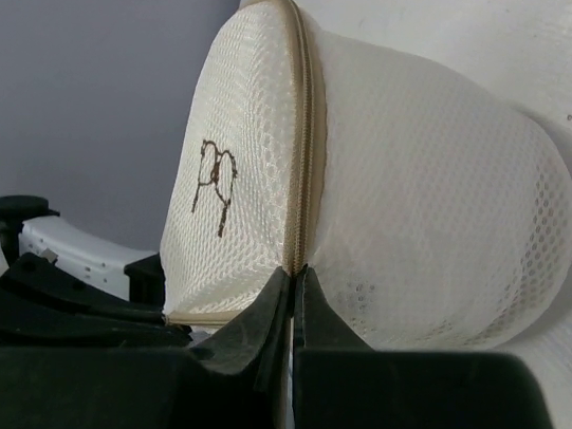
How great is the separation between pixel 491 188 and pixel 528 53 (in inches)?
4.24

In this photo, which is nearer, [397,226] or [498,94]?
[397,226]

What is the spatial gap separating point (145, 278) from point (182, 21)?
0.383 meters

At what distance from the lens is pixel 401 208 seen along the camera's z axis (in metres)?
0.151

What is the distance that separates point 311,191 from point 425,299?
0.066m

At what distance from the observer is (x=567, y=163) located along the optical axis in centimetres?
20.5

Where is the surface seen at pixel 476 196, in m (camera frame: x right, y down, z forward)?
(0.077, -0.008, 0.164)

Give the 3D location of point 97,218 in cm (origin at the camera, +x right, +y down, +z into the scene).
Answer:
(-33.1, 0.7, 75.3)

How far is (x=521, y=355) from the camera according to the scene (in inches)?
8.98

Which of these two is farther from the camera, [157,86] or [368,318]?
[157,86]

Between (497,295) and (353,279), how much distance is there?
3.05 inches

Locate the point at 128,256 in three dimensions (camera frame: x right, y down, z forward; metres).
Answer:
(-0.181, 0.048, 0.489)

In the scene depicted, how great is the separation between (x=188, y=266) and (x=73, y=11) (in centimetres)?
50.8

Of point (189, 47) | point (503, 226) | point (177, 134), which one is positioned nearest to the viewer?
point (503, 226)

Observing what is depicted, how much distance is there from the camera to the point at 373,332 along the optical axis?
161 mm

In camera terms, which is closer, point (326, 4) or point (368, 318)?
point (368, 318)

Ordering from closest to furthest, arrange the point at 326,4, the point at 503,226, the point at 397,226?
the point at 397,226
the point at 503,226
the point at 326,4

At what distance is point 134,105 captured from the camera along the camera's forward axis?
0.661 meters

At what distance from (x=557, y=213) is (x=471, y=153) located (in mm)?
59

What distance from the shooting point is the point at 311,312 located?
0.097 metres

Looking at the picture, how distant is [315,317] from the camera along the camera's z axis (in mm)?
94

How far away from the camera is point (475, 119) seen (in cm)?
17.2

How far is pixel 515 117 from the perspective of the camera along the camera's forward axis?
0.187 m
